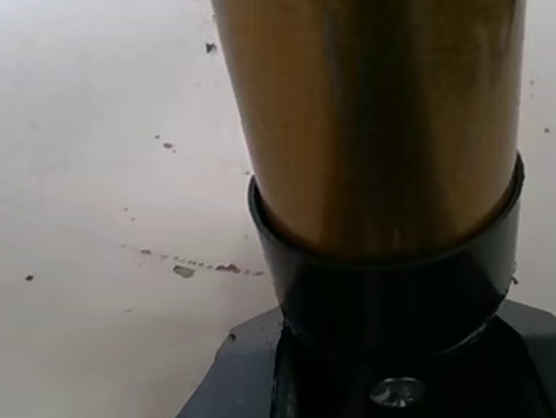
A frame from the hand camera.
Estimate how far pixel (104, 235) lies from pixel (0, 197) in the physical scene.
2.7 centimeters
Is the gap between the camera and pixel (0, 197) smaller than 6 centimeters?
no
Distance from camera: which is greater, pixel (283, 149) or pixel (104, 235)?
pixel (104, 235)
